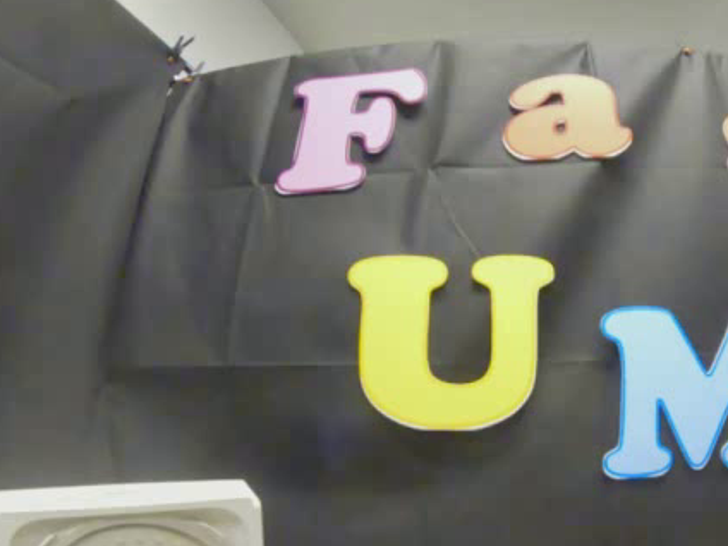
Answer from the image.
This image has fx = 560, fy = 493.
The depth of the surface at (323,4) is 2.432 m.
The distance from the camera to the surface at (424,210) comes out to 1.030 m.
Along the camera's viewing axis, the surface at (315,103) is 1.194 m out.
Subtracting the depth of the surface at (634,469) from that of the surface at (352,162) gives 0.356 m.
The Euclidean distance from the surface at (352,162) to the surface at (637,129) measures 0.576 m.
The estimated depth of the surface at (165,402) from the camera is 1.012 m.
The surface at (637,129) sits 0.979 m from the camera.
